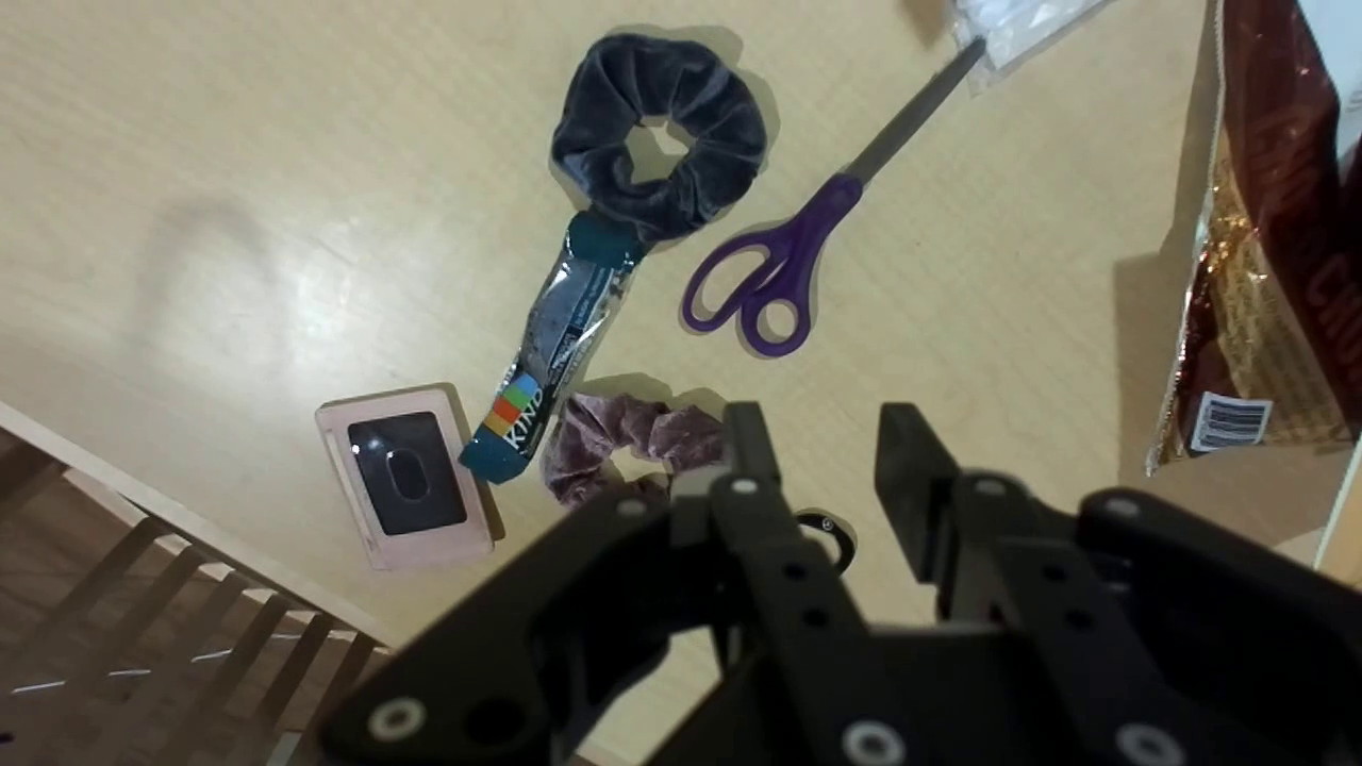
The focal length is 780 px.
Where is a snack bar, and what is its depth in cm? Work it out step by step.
Pixel: (561, 325)
Edge pixels: (492, 483), (613, 224)
Span in the image = sqrt((613 - 492)**2 + (483 - 224)**2) = 286 px
Real span ~ 15.7 cm
Depth = focal length * real span / span in the image = 780 * 15.7 / 286 = 42.8 cm
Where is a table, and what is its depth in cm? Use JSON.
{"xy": [425, 244], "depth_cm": 41.4}
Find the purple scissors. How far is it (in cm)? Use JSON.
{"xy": [830, 206], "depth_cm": 39.8}
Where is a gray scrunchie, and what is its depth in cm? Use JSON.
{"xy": [728, 135], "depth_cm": 37.9}
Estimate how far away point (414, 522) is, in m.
0.470
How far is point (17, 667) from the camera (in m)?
0.602
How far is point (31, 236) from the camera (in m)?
0.408
